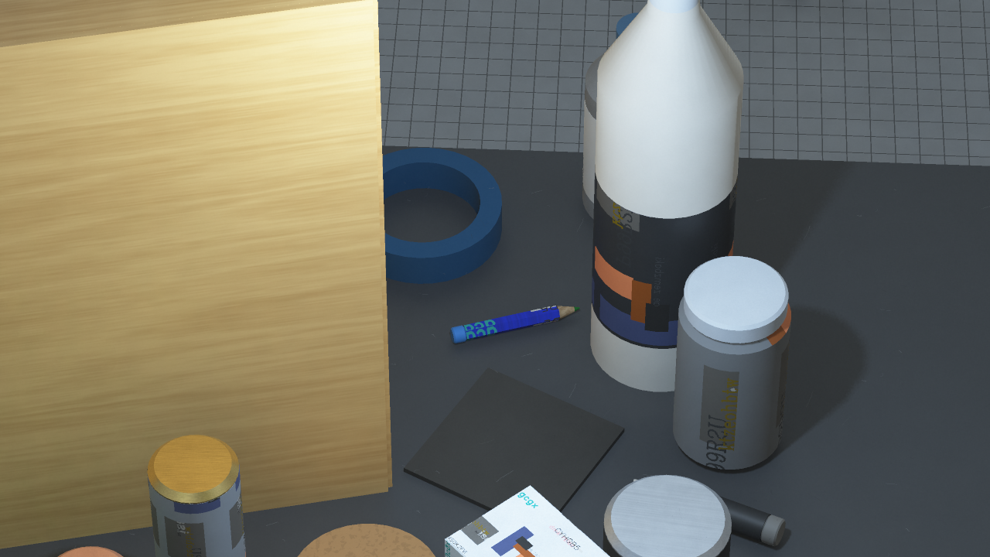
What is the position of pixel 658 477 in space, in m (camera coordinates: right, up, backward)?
(0.096, -0.116, -2.156)

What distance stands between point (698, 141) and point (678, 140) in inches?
0.49

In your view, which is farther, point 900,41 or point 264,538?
point 900,41

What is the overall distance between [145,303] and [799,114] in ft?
6.027

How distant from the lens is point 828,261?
2435 mm

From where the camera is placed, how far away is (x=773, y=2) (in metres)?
4.013

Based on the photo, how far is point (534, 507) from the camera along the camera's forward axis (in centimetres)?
206.0

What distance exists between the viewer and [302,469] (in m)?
2.264

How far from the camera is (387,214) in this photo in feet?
8.092

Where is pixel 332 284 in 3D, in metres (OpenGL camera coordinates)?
(-0.095, -0.003, -2.155)

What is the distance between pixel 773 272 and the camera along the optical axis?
224.5cm

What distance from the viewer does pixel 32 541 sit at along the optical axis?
2262 mm

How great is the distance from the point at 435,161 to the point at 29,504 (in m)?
0.398

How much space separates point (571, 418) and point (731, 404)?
0.123 m

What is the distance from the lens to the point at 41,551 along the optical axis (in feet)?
7.414

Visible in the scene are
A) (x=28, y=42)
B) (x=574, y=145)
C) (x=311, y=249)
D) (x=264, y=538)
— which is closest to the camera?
(x=28, y=42)

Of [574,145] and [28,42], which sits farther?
[574,145]
